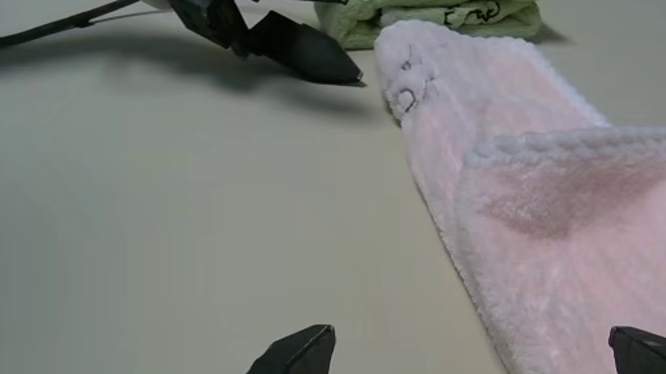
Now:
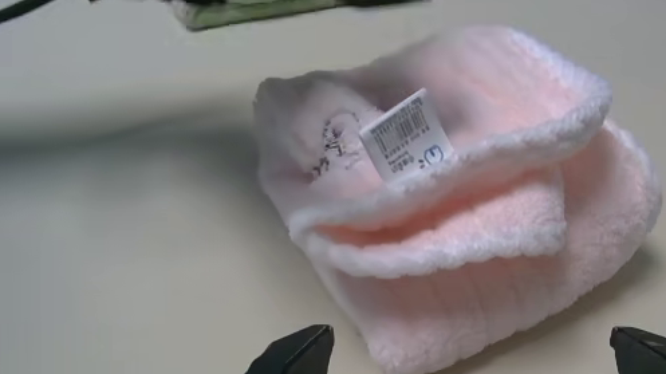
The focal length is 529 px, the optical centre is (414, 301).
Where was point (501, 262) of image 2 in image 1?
moved
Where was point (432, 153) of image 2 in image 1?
moved
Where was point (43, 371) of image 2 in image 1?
out of view
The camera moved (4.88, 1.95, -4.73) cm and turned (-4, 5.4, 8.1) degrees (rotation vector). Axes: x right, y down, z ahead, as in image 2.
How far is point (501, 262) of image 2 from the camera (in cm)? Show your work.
In image 1: it moved, so can't triangulate
Estimated depth ~ 18.1 cm
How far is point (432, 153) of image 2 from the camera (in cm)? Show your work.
In image 1: it moved, so can't triangulate
Estimated depth ~ 17.0 cm
